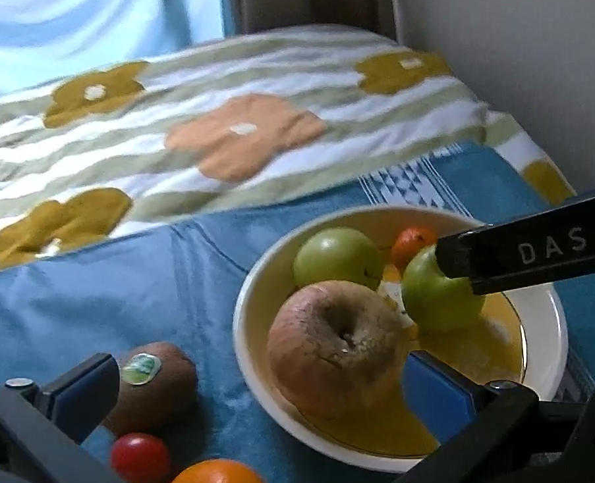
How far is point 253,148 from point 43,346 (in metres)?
0.59

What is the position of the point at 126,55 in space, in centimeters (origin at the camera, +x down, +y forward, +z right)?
(-62.1, 147.7, -55.9)

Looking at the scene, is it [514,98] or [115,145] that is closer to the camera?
[115,145]

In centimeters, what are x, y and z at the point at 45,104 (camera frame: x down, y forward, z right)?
(-35.3, 110.1, -63.5)

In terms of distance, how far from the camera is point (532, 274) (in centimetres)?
14.7

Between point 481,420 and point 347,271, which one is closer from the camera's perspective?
point 481,420

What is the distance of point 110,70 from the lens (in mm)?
1161

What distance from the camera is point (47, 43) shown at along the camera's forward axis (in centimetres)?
135.3

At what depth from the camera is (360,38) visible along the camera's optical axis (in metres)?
1.25

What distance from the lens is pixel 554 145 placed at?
3.170 feet

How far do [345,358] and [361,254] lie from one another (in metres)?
0.09

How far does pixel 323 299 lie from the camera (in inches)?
9.77

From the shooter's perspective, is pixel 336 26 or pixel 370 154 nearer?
pixel 370 154

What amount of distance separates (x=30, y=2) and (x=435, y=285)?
5.091ft

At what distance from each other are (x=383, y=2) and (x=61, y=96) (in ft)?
3.25

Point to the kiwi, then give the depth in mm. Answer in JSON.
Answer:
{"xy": [154, 387], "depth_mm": 257}

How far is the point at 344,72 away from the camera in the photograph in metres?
1.07

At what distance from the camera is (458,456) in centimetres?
7.4
